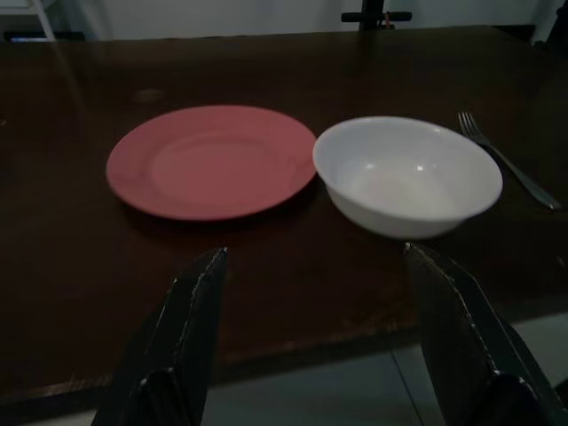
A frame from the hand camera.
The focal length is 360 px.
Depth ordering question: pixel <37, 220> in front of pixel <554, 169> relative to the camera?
Yep.
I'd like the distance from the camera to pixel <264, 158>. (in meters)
0.361 m.
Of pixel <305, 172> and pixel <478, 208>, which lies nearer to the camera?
Pixel <478, 208>.
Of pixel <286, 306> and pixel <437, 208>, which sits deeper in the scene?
Pixel <437, 208>.
